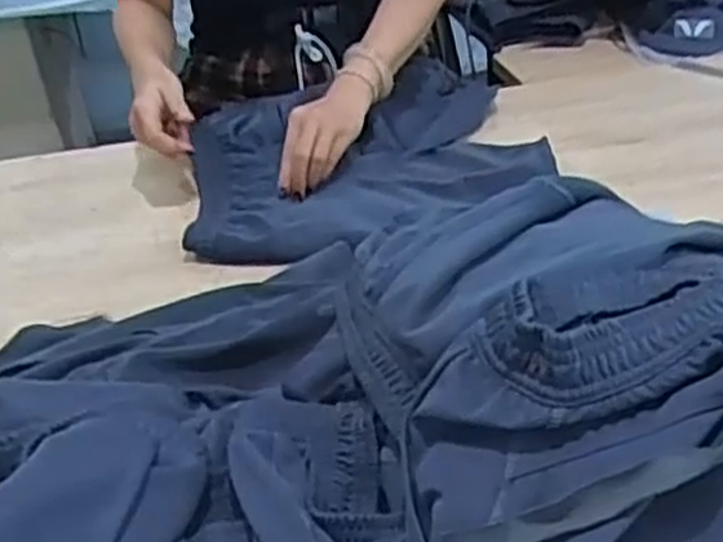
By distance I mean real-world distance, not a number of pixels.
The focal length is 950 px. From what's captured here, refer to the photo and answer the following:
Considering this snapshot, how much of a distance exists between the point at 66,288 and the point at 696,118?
0.707 metres

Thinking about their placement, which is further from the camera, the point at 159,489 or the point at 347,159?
the point at 347,159

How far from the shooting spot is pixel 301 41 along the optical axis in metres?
1.195

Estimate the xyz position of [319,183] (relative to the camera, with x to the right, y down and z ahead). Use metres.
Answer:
(-0.044, -0.092, 0.999)

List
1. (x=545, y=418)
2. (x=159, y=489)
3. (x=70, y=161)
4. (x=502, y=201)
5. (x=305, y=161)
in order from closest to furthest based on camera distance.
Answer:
1. (x=545, y=418)
2. (x=159, y=489)
3. (x=502, y=201)
4. (x=305, y=161)
5. (x=70, y=161)

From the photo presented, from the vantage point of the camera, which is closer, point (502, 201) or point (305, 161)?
point (502, 201)

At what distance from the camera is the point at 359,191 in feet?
3.256

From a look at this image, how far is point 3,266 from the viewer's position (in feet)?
3.041

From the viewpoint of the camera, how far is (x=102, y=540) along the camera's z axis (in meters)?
0.468

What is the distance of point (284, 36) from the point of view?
1.195 meters

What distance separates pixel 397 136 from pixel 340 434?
576 mm

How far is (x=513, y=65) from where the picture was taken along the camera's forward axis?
1359 mm

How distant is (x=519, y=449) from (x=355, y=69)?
2.243 ft

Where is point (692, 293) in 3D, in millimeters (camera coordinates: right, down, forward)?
(171, 12, 485)

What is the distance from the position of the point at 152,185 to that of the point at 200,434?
50.8cm

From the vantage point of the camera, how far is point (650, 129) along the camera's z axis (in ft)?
3.483

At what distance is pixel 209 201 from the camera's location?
1013 millimetres

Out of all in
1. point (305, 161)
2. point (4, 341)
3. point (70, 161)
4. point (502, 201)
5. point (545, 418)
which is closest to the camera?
point (545, 418)

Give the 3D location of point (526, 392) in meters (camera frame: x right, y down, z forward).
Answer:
(0.082, 0.061, 0.470)

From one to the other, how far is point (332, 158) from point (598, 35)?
57.2 centimetres

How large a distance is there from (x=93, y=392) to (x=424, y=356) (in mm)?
300

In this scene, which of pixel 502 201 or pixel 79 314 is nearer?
pixel 502 201

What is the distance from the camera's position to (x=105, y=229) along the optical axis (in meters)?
0.976
